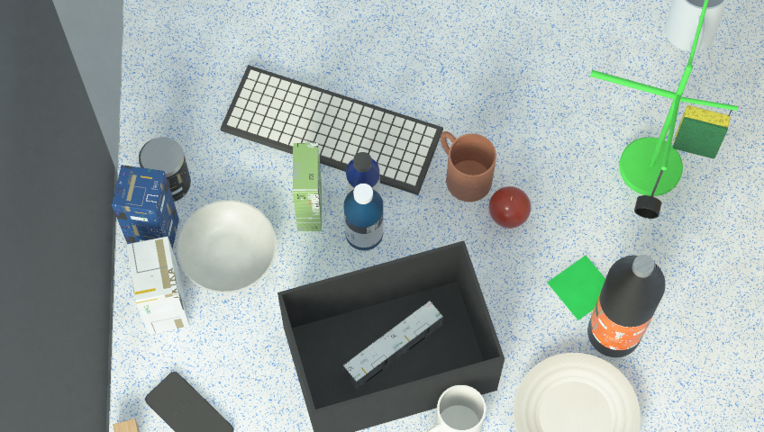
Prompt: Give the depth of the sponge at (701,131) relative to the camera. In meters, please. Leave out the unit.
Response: 2.46

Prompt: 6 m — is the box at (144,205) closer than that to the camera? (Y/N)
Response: Y

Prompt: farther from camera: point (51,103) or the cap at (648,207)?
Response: point (51,103)

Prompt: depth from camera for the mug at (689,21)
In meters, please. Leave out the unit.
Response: 2.41

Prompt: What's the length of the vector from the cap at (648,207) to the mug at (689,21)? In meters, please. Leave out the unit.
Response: 0.29

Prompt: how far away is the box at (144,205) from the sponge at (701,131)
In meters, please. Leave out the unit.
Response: 0.87

